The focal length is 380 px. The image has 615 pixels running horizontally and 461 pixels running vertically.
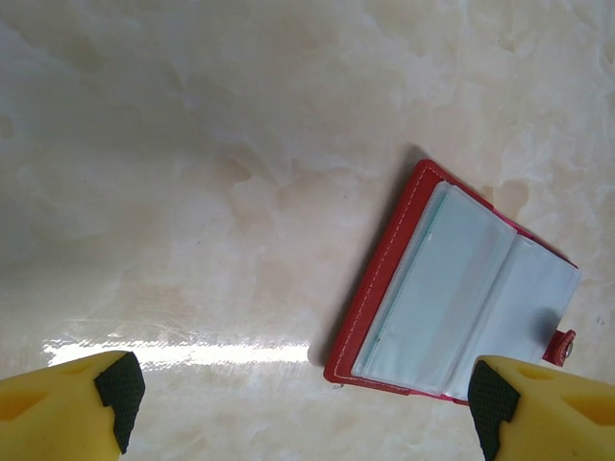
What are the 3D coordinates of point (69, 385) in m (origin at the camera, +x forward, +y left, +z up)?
(0.071, 0.044, -0.029)

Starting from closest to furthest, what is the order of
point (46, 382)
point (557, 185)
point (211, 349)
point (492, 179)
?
point (46, 382) < point (211, 349) < point (492, 179) < point (557, 185)

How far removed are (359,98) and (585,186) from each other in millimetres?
176

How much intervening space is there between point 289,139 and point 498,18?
0.386ft

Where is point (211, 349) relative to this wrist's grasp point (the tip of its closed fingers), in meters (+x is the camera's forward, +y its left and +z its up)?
(0.049, 0.035, -0.009)

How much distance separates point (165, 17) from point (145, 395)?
12.6 centimetres

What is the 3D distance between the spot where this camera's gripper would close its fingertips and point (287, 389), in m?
0.077

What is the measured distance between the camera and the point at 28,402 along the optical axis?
7.0cm

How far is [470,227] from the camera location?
0.176m

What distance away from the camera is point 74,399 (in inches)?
2.69

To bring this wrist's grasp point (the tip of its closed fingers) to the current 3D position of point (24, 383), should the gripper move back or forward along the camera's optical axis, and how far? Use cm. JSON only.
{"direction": "back", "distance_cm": 2.2}

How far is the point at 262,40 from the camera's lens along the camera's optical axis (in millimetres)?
126

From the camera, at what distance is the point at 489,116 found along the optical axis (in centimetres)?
18.1

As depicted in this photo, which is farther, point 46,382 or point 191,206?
point 191,206

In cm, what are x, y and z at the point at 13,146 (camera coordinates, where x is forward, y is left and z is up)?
(10.3, 7.9, 2.4)

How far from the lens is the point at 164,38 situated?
0.371 feet

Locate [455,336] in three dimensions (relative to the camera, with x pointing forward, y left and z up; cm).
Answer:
(19.0, -7.8, -5.2)

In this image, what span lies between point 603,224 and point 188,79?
0.276 metres

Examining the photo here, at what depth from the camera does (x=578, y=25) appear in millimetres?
195

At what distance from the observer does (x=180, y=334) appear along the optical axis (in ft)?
0.445

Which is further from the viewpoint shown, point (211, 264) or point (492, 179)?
point (492, 179)

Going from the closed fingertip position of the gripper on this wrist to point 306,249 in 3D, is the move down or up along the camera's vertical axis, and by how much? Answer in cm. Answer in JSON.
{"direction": "up", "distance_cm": 2.8}

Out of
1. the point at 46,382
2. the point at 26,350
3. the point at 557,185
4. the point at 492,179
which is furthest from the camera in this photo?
the point at 557,185

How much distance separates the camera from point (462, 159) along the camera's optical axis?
0.179 m

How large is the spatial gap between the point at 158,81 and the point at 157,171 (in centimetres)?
2.7

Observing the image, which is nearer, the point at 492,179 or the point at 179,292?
the point at 179,292

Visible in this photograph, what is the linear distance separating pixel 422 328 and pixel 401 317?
0.017 metres
